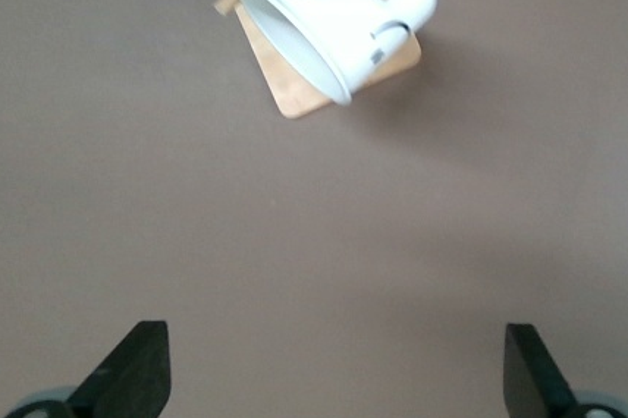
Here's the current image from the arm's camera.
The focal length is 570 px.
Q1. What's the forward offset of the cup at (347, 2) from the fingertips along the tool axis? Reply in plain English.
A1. Roughly 16 cm ahead of the tips.

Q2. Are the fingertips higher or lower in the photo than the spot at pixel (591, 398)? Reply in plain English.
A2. In the photo, the fingertips appear higher than the spot at pixel (591, 398).

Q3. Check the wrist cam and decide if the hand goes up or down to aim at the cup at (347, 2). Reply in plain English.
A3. Shift up.

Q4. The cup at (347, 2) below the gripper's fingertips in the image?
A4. No.

